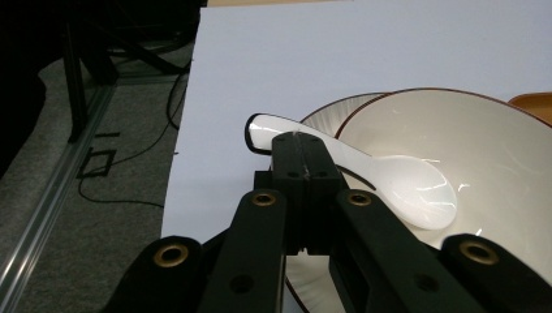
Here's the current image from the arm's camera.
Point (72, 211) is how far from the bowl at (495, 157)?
~1.105 m

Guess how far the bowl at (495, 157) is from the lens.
~0.148 m

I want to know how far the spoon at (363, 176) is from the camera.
~0.132 m

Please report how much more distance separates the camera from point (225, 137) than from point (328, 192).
~0.150 m

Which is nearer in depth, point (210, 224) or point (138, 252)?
Point (210, 224)

